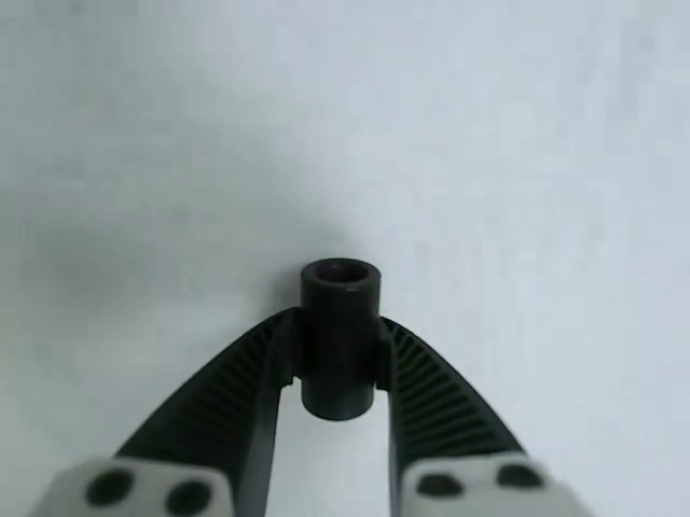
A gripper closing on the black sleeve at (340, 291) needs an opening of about 2 cm.
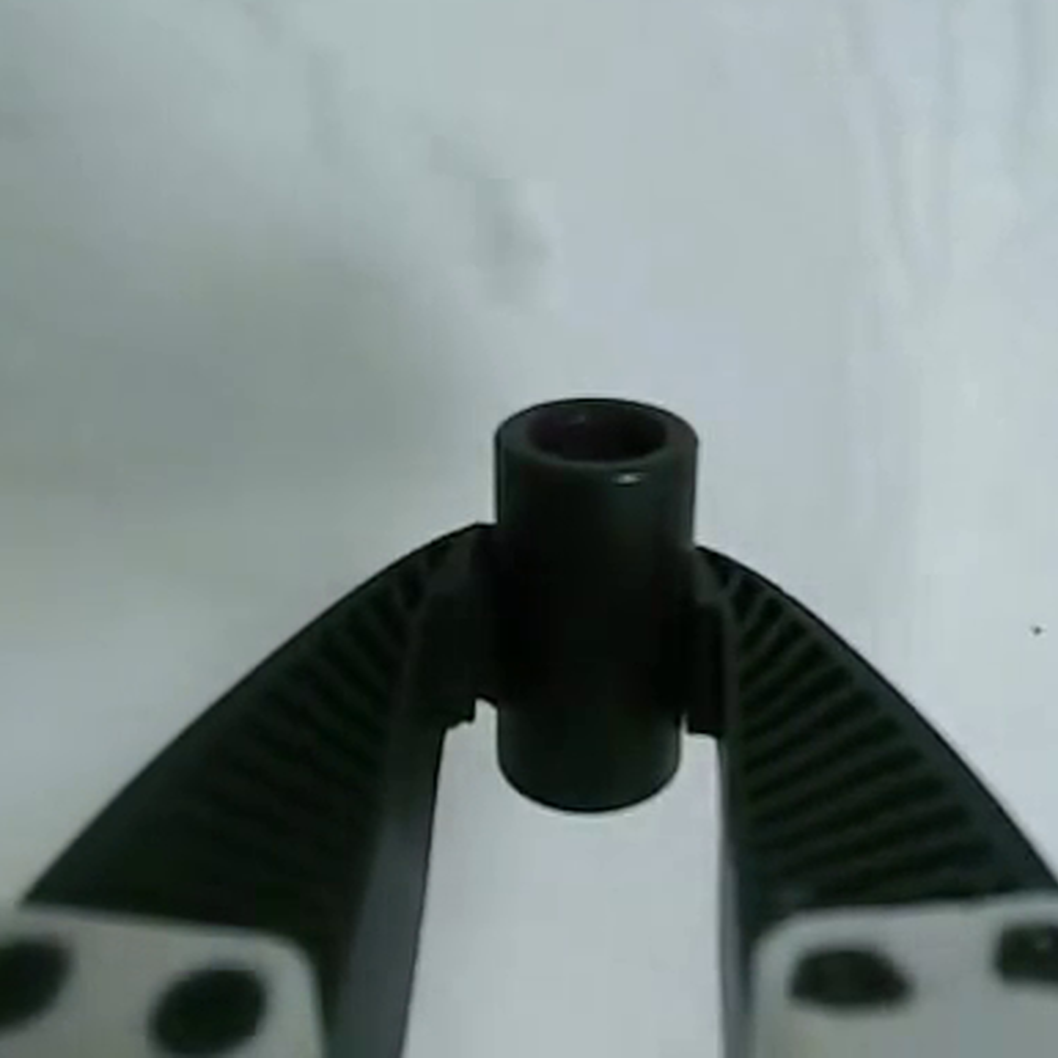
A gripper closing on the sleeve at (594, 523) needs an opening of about 2 cm.
